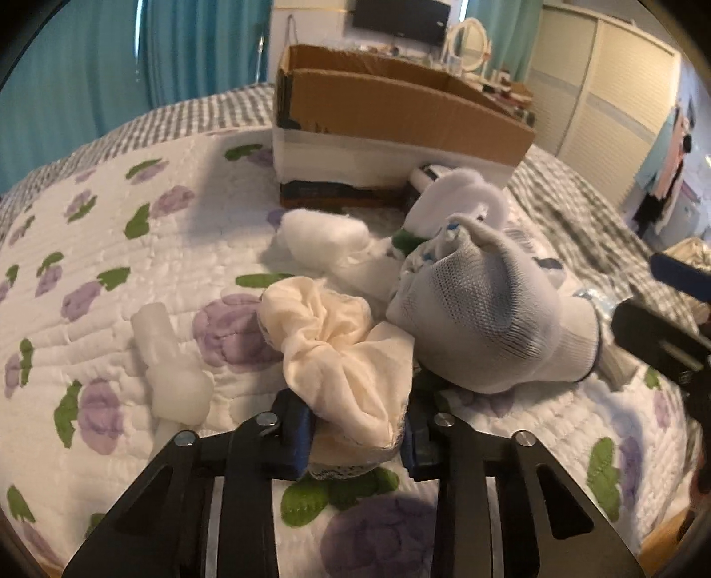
Which object, the cardboard box seen at (400, 111) or the cream scrunchie seen at (338, 343), has more distance to the camera?
the cardboard box

How far is pixel (329, 477) from me, looking through this camera, in m?
0.095 metres

Looking at this photo, what's the depth of pixel (480, 368), in m?
0.094 metres

For this image, determine the depth of pixel (352, 351). Use m.
0.097 metres

i need the depth for pixel (175, 303)
Use m.
0.130 metres

Is pixel (463, 232) at a shallower depth than pixel (244, 435)?
no

How far from the camera would you say pixel (246, 97) is, in m?
0.359 metres

